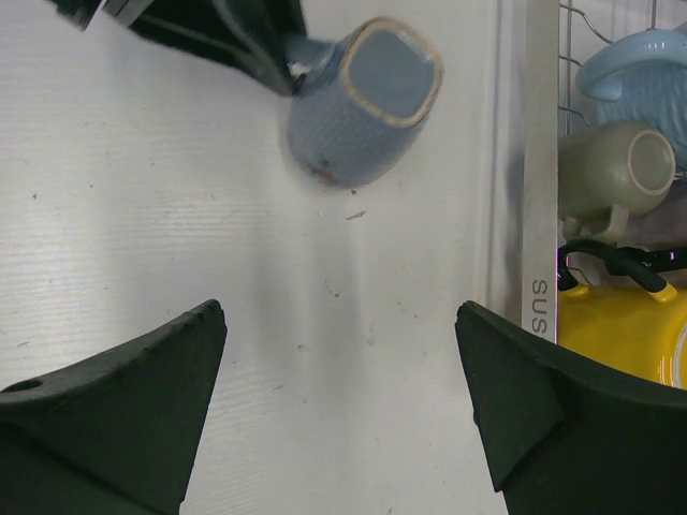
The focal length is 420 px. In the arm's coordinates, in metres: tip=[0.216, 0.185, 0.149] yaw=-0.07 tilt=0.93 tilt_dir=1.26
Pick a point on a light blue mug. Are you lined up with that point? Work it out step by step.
Light blue mug: at (368, 90)
Going straight down, the gripper lands at: (282, 288)
Error right in the image: about 0.019 m
Error up in the image: about 0.090 m
Image right, in the arm's axes = (cos(yaw), sin(yaw)) = (cos(-0.07), sin(-0.07)) = (0.998, -0.070)
Image up, in the arm's axes = (-sin(yaw), cos(yaw)) = (0.070, 0.998)
Move = error right * image right + error up * image up = 0.019 * (0.998, -0.070) + 0.090 * (0.070, 0.998) = (0.025, 0.088) m
Target = tip + move = (0.216, 0.185) + (0.025, 0.088) = (0.241, 0.273) m
Distance to move = sqrt(0.025^2 + 0.088^2) = 0.091 m
Lined up (within 0.02 m)? 0.091 >= 0.02, so no
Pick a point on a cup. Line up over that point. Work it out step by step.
Cup: at (616, 165)
Going straight down, the gripper lands at: (282, 288)
Error right in the image: about 0.182 m
Error up in the image: about 0.075 m
Image right, in the arm's axes = (cos(yaw), sin(yaw)) = (cos(-0.07), sin(-0.07)) = (0.998, -0.070)
Image up, in the arm's axes = (-sin(yaw), cos(yaw)) = (0.070, 0.998)
Move = error right * image right + error up * image up = 0.182 * (0.998, -0.070) + 0.075 * (0.070, 0.998) = (0.187, 0.062) m
Target = tip + move = (0.216, 0.185) + (0.187, 0.062) = (0.403, 0.247) m
Distance to move = sqrt(0.187^2 + 0.062^2) = 0.197 m
Lined up before the move (within 0.02 m)? 0.197 >= 0.02, so no
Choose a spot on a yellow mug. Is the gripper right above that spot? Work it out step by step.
Yellow mug: at (630, 327)
Going straight down, the gripper lands at: (282, 288)
Error right in the image: about 0.169 m
Error up in the image: about -0.017 m
Image right, in the arm's axes = (cos(yaw), sin(yaw)) = (cos(-0.07), sin(-0.07)) = (0.998, -0.070)
Image up, in the arm's axes = (-sin(yaw), cos(yaw)) = (0.070, 0.998)
Move = error right * image right + error up * image up = 0.169 * (0.998, -0.070) + (-0.017) * (0.070, 0.998) = (0.167, -0.029) m
Target = tip + move = (0.216, 0.185) + (0.167, -0.029) = (0.383, 0.156) m
Distance to move = sqrt(0.167^2 + (-0.029)^2) = 0.169 m
Lined up (within 0.02 m)? 0.169 >= 0.02, so no
